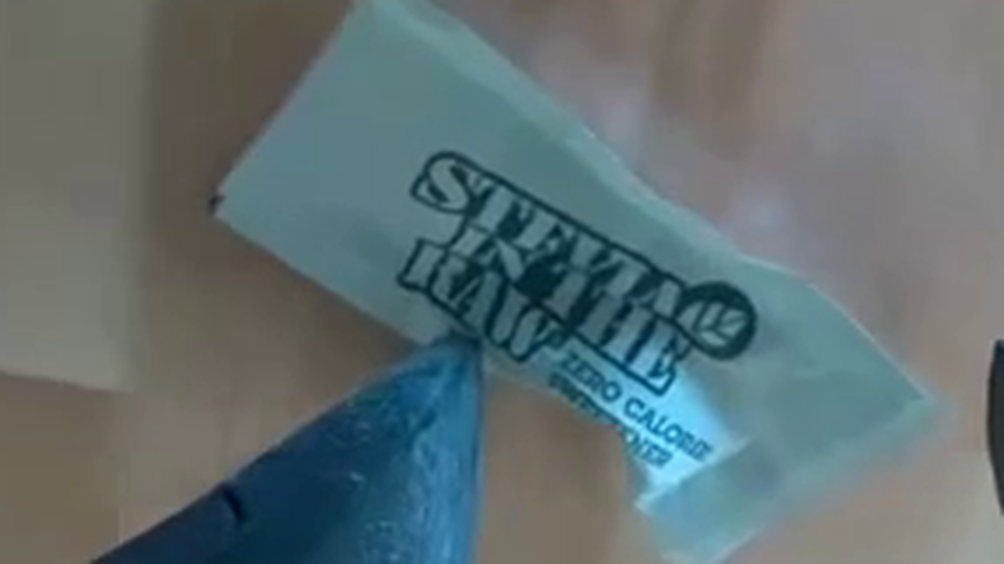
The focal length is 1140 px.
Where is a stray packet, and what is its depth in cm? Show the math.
Pixel: (425, 183)
Endpoints: (299, 88), (832, 492)
Span in the image = sqrt((832 - 299)^2 + (492 - 88)^2) = 669 px
Actual span: about 6.8 cm
Depth = focal length * actual span / span in the image = 1140 * 6.8 / 669 = 11.6 cm
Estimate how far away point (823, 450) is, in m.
0.118
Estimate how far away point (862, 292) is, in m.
0.114
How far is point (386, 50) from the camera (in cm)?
10.1
